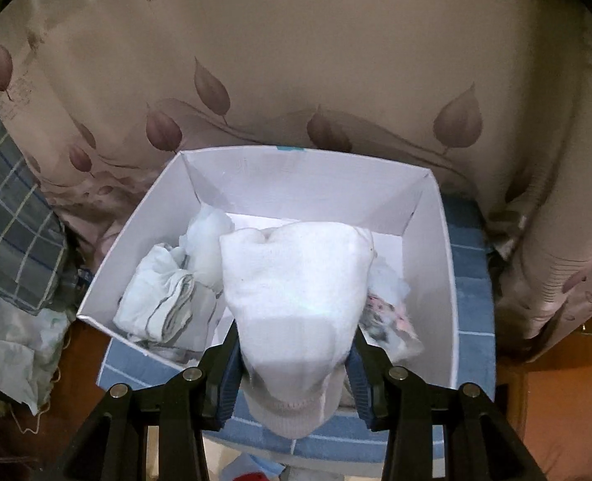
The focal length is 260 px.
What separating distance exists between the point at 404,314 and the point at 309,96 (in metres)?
0.233

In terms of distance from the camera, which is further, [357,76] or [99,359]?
[99,359]

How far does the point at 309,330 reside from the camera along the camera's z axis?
0.280 feet

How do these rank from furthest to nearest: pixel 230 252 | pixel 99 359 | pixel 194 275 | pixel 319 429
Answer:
pixel 99 359, pixel 194 275, pixel 319 429, pixel 230 252

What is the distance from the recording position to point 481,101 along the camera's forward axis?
0.561 ft

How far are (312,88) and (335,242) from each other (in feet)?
0.719

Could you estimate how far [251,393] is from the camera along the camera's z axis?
0.310 feet

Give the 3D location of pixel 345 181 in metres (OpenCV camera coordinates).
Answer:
(0.054, -0.066, 0.276)

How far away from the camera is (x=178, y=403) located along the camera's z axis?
5.8 centimetres

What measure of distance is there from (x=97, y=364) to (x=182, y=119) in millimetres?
873

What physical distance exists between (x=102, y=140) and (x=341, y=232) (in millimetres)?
468

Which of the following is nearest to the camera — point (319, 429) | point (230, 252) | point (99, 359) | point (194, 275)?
point (230, 252)

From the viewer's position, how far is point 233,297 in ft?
0.303

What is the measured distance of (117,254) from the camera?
0.666ft

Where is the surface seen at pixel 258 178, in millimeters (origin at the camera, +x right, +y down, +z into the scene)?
(-45, -74, 301)

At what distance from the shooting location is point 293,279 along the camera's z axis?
8.9cm

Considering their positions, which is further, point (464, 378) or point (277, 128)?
point (277, 128)

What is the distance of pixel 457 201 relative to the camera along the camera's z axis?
355 mm

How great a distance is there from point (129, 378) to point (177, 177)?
9.80 inches

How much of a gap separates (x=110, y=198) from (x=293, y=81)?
0.557 metres

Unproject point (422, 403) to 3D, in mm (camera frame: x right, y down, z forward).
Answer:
(37, 46, 57)

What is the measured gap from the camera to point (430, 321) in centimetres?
17.9

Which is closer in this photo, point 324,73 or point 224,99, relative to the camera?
point 324,73
